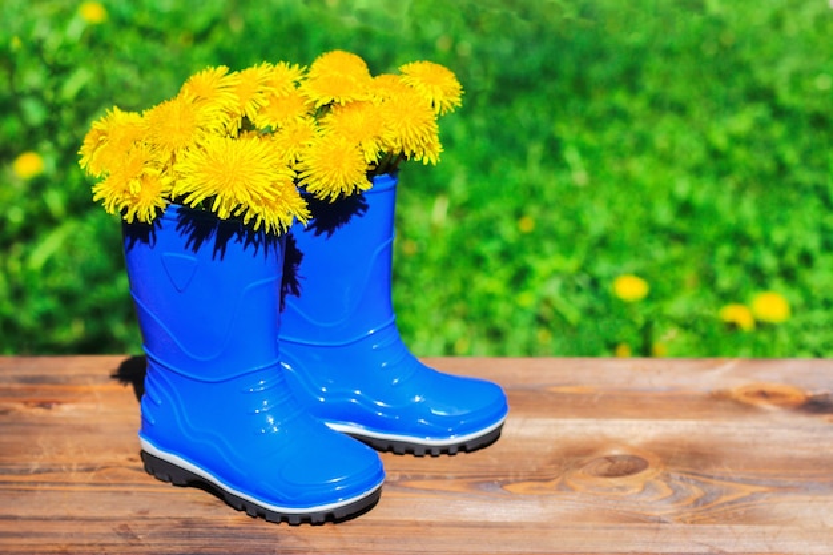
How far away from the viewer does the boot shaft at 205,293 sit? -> 91.6 cm
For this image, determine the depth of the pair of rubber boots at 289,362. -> 100.7 cm
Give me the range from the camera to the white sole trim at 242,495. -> 93.7 cm
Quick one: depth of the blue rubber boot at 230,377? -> 94.2 cm
